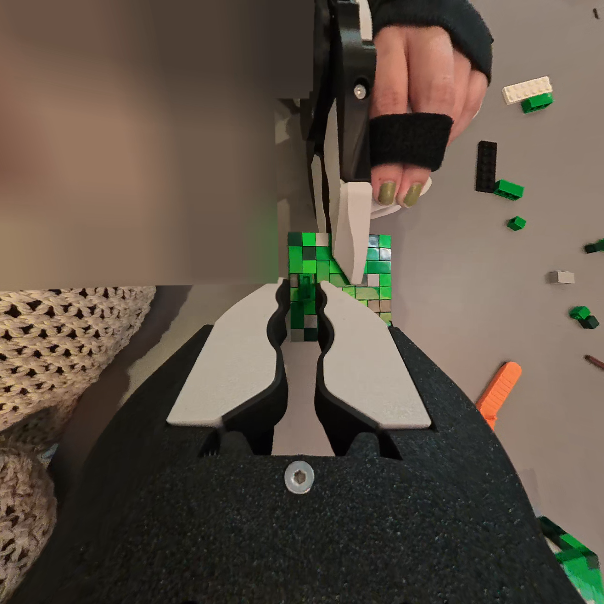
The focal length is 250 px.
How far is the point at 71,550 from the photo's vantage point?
0.043m

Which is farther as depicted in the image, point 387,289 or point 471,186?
point 471,186

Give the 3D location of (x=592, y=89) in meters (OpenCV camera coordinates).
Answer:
(0.289, -0.211, 0.252)

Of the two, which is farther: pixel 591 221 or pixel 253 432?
pixel 591 221

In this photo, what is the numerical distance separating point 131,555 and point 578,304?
1.144ft

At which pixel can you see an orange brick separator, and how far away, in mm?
(500, 388), 220 mm

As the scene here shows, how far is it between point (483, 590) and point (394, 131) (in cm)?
15.0

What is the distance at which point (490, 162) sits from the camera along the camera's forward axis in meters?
0.235

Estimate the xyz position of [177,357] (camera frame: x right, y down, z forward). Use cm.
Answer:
(-3.9, 1.7, 8.0)

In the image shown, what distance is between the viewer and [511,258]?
23.5cm

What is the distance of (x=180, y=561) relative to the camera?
3.9 cm

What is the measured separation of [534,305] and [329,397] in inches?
10.43

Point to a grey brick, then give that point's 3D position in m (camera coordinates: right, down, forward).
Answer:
[561, 277], at (0.234, -0.022, 0.228)

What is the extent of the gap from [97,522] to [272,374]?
1.76 inches

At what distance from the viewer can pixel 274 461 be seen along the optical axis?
52 millimetres

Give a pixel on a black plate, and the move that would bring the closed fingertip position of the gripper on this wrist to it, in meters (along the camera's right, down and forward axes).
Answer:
(486, 166), offset (0.170, -0.115, 0.090)

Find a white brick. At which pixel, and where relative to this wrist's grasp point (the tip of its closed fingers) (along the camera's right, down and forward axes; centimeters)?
[526,90], offset (21.5, -19.4, 10.0)

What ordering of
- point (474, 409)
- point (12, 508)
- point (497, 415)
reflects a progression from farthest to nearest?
1. point (497, 415)
2. point (12, 508)
3. point (474, 409)

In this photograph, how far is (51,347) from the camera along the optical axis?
12.9 centimetres

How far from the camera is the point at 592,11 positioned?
290 mm

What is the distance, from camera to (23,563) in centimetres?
14.5
